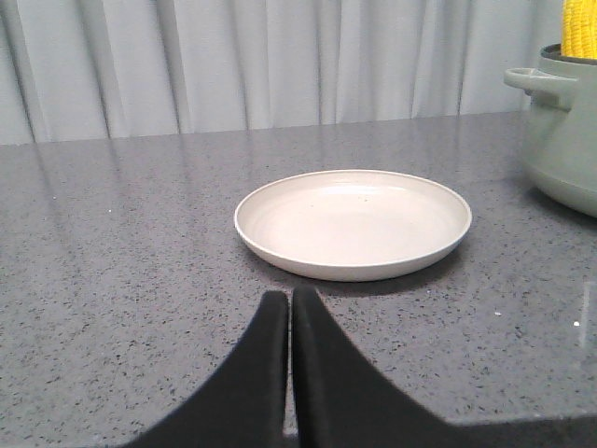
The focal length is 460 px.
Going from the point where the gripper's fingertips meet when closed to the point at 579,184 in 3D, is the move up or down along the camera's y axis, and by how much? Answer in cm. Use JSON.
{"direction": "up", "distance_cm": 4.8}

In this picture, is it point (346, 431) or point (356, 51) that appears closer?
point (346, 431)

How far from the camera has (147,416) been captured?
23.7cm

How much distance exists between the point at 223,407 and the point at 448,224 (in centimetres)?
34.4

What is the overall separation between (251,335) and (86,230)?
41.6 centimetres

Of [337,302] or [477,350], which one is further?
[337,302]

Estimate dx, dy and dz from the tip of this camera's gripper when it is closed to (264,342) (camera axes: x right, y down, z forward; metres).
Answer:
(-0.004, -0.004, -0.032)

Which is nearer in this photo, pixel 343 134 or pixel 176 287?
pixel 176 287

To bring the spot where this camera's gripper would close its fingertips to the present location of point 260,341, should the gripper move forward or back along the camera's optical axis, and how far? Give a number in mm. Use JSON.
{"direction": "back", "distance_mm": 32}

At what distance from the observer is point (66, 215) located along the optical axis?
0.499 m

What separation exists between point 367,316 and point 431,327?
0.128 feet

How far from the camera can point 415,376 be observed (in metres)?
0.250

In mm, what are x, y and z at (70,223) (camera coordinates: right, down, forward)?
(-222, 18, 476)

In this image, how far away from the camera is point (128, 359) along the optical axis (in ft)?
0.914

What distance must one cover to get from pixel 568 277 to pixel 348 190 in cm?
20.6

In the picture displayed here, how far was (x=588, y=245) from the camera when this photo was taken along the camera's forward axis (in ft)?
1.198

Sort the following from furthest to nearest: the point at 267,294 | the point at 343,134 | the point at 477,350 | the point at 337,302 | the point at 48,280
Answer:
the point at 343,134, the point at 48,280, the point at 337,302, the point at 477,350, the point at 267,294

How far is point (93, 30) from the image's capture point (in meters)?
0.761

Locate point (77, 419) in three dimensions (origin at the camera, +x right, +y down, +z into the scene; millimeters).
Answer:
(-107, 110, 239)

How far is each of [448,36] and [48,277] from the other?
0.690 meters

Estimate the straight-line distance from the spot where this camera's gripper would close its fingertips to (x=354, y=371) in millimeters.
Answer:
44

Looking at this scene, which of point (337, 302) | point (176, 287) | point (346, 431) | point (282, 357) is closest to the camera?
point (346, 431)

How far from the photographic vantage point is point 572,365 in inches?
9.85

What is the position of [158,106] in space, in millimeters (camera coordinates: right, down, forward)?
(-221, -171, 795)

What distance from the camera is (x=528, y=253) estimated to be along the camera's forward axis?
360 millimetres

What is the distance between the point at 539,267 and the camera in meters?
0.342

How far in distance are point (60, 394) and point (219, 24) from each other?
631mm
